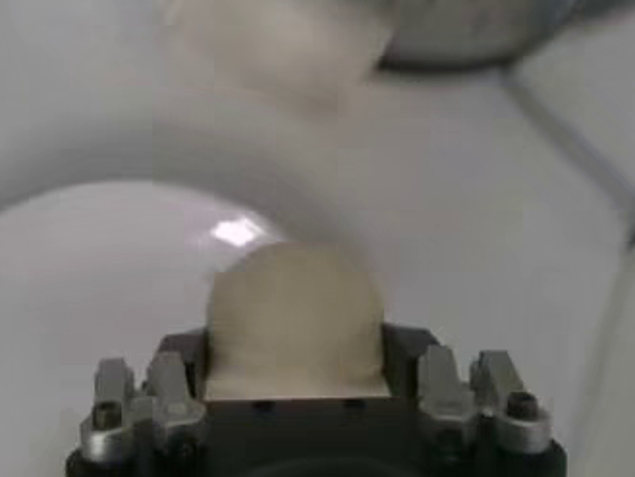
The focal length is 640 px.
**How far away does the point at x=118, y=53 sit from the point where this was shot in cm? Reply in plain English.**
That's 41.4 cm.

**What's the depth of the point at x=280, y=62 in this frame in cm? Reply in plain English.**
About 25.1 cm from the camera.

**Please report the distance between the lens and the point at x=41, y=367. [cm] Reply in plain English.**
Maybe 39.7 cm.

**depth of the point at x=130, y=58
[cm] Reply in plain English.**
Close to 41.7 cm.

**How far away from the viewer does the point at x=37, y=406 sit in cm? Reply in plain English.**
I'd estimate 39.6 cm.

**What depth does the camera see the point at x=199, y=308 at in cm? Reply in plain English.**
The camera is 42.7 cm from the point at x=199, y=308.

